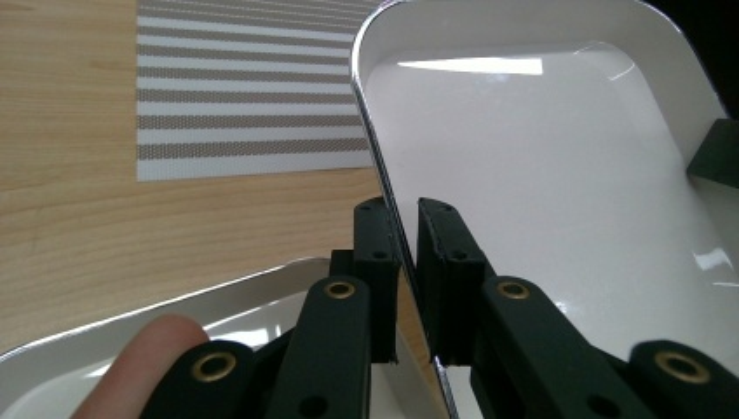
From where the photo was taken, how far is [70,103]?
0.695 ft

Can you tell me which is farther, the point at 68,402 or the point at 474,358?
the point at 68,402

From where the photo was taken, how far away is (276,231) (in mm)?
202

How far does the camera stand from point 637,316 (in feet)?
0.473

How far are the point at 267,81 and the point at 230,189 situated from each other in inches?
3.92

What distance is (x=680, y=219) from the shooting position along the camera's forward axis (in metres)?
0.167

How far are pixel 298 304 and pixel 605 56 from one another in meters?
0.200

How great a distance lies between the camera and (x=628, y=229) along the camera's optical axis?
163mm

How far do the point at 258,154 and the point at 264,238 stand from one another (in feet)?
0.190

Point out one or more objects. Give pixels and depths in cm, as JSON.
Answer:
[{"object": "tray", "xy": [542, 175], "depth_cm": 16.5}]

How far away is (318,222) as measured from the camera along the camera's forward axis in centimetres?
21.3

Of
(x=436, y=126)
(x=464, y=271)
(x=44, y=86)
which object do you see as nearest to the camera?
(x=464, y=271)

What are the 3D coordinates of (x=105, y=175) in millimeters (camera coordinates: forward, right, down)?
(193, -136, -18)

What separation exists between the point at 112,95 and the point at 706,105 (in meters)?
0.311

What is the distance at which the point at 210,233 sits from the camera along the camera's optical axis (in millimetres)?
191

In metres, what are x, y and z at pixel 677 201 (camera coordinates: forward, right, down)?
(0.170, 0.140, -0.004)

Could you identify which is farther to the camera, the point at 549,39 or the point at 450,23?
the point at 549,39

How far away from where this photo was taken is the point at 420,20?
161 mm
